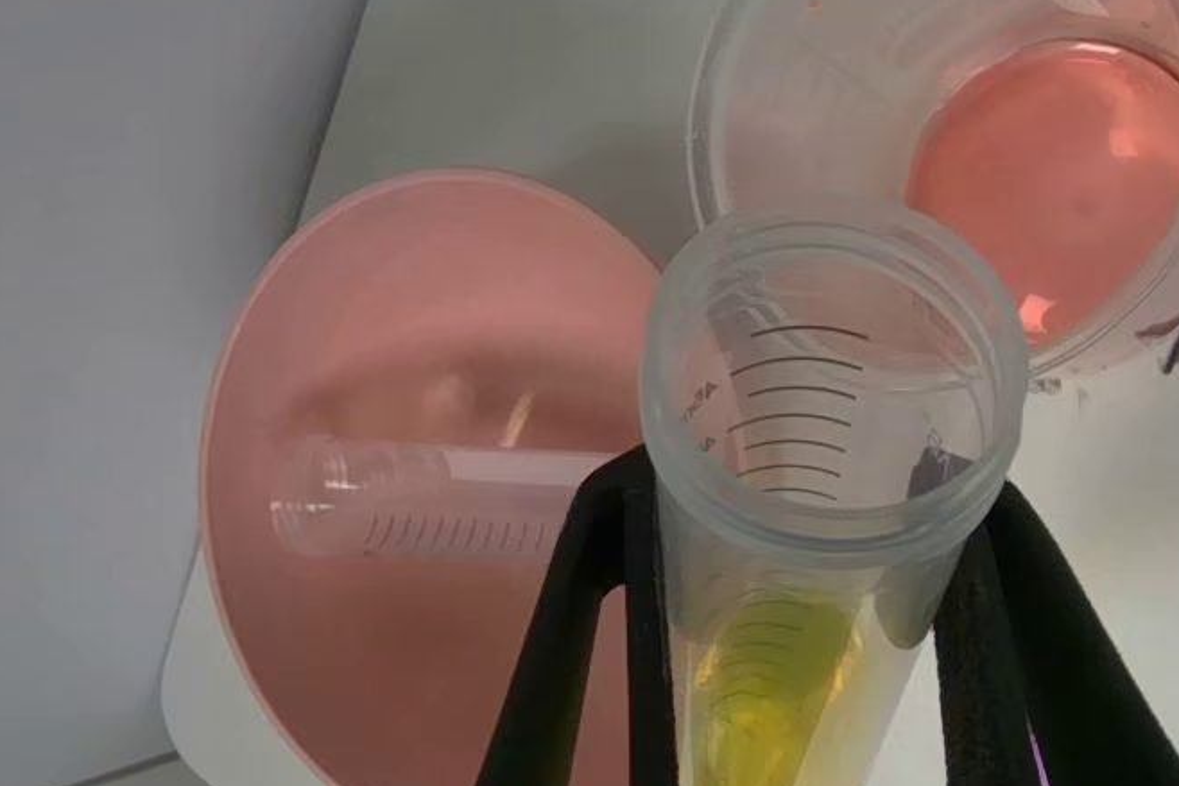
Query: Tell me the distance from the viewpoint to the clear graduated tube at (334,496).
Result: The clear graduated tube at (334,496) sits 297 mm from the camera.
